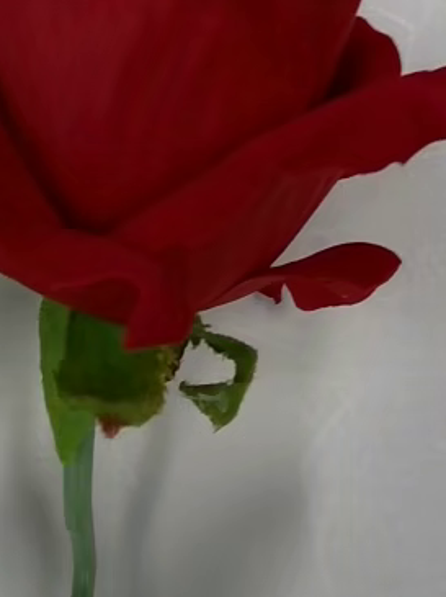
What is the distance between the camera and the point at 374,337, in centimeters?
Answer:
14.5 centimeters.
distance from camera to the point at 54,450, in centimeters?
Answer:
13.7 centimeters.
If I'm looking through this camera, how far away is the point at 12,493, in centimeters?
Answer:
13.9 centimeters.
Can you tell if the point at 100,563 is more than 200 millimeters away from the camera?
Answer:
Nope.
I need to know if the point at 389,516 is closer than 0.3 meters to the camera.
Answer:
Yep.
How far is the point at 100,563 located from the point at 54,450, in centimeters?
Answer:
2.8 centimeters.
